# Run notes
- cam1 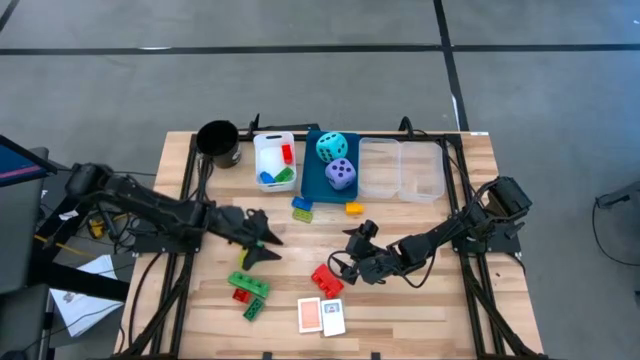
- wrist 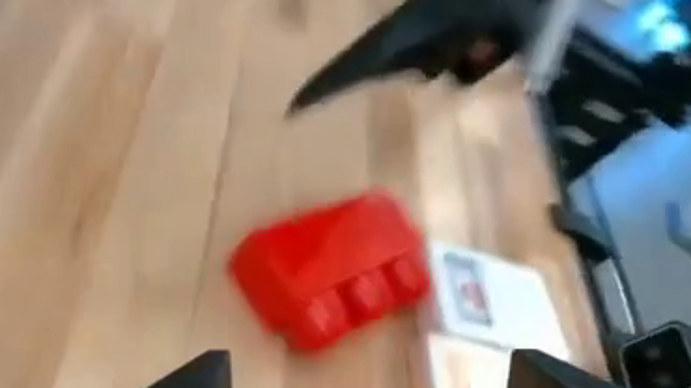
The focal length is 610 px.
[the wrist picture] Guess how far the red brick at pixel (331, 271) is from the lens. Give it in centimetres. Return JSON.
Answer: {"result_cm": 26.7}
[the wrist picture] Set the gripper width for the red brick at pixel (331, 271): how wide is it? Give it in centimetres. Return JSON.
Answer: {"result_cm": 5.8}
